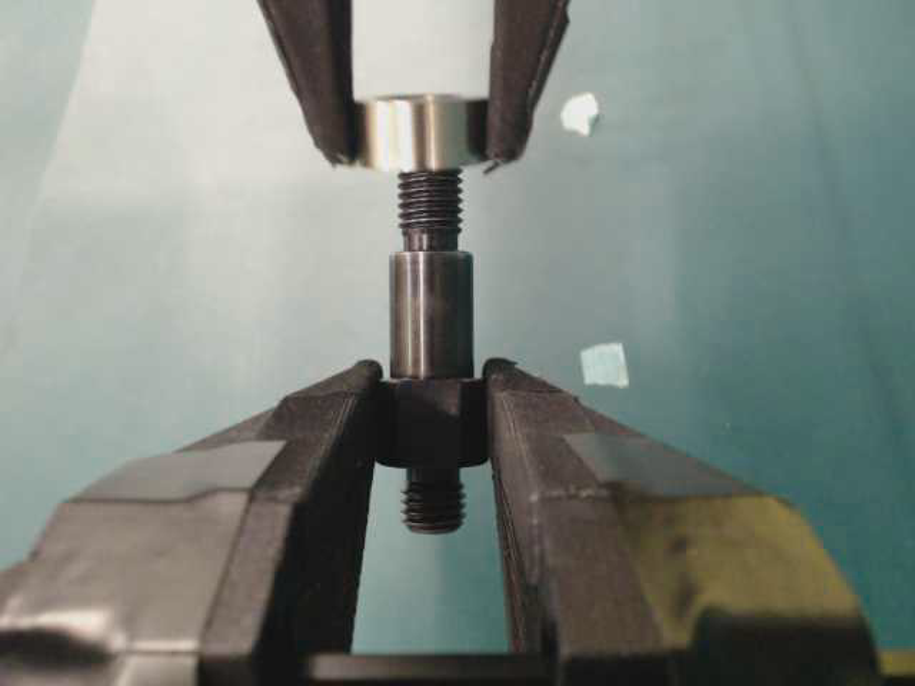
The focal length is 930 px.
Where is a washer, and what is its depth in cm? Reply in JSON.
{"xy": [418, 130], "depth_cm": 15.0}
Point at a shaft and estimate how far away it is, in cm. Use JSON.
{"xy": [429, 306], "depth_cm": 15.7}
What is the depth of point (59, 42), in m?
0.329
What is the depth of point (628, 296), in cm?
23.5
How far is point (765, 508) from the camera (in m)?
0.076
